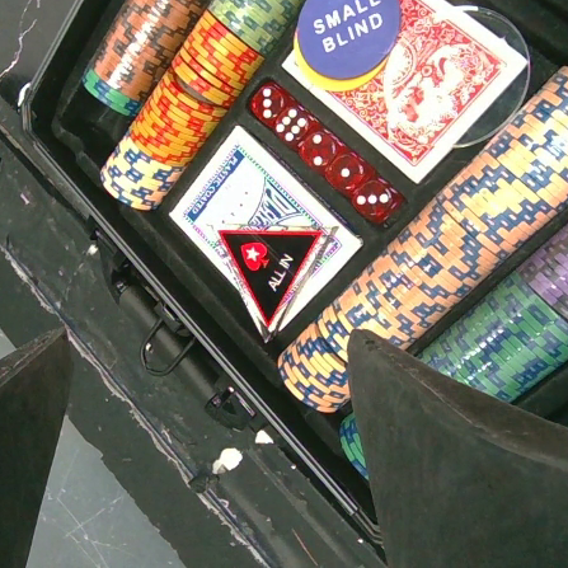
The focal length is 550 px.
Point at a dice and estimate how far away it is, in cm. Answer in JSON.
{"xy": [376, 198], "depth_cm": 26.1}
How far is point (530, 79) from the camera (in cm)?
22.1
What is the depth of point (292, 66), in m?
0.273
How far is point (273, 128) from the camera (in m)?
0.283
